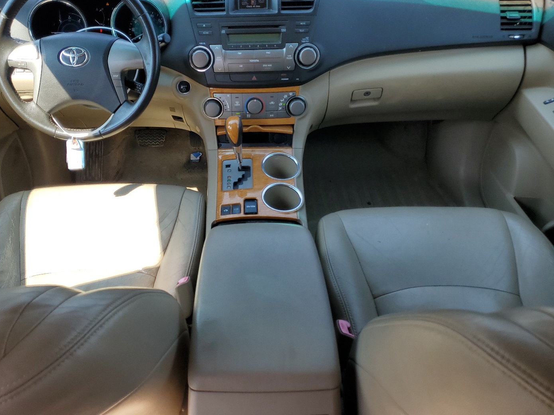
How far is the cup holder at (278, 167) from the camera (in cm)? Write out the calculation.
Endpoints: (261, 165), (299, 166)
Actual size ≈ 9.3 cm
Size in the image = √((299 − 261)² + (166 − 165)²) = 38 px
Focal length ≈ 480 px
Distance from the camera = focal length × actual size ÷ size in the image = 480 × 9.3 ÷ 38 = 117.5 cm
